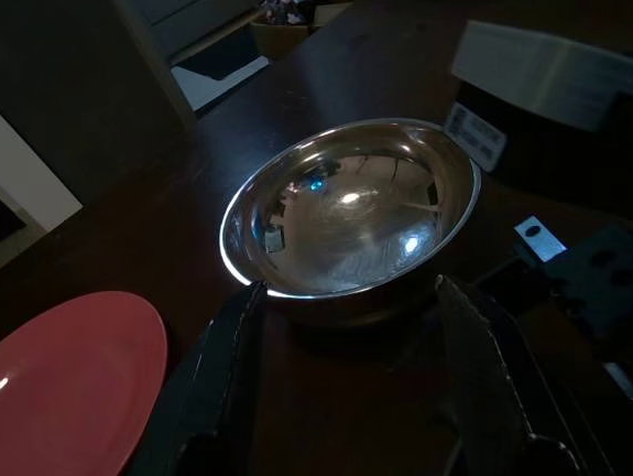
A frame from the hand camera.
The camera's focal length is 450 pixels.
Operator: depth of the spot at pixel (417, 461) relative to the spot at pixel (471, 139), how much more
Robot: 84 millimeters
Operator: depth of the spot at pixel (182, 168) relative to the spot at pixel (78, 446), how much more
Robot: 244 millimeters
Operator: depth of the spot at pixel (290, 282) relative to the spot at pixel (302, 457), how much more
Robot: 61 millimeters
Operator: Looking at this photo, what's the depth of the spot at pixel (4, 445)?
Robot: 307 millimeters
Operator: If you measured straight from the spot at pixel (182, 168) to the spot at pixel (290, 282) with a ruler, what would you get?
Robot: 299 millimeters
